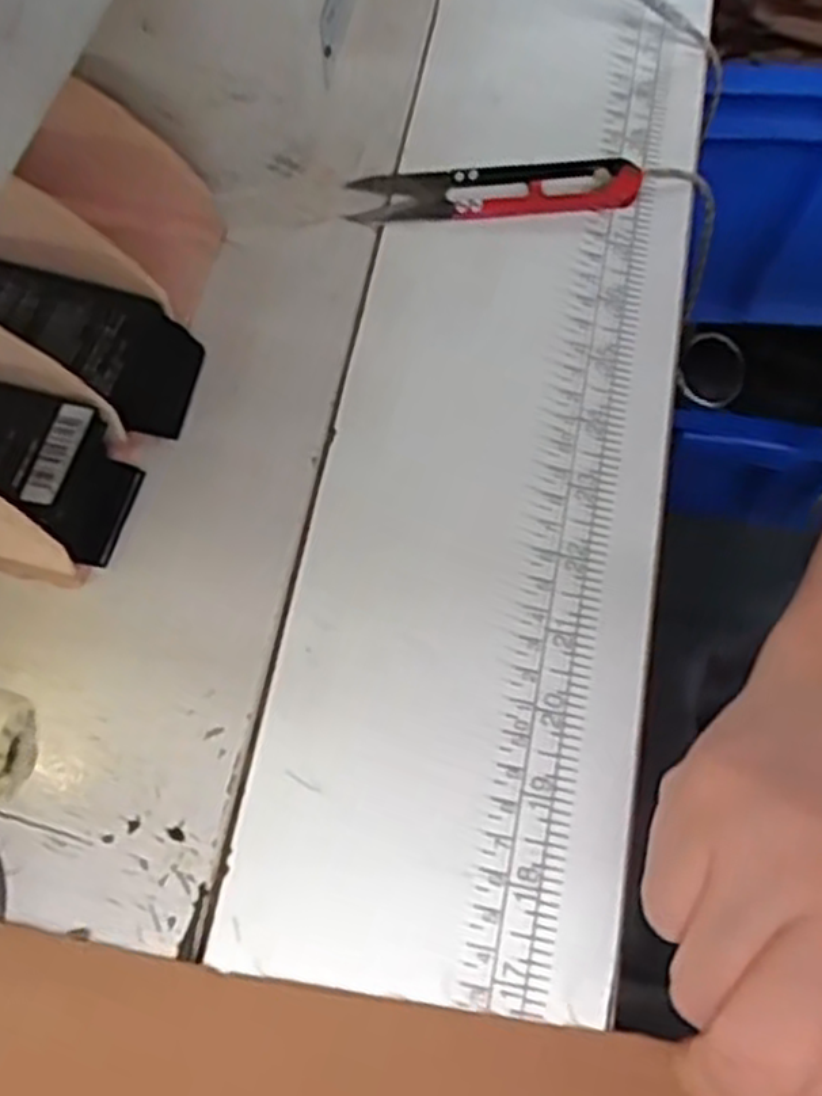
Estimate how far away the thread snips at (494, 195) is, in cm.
36.3
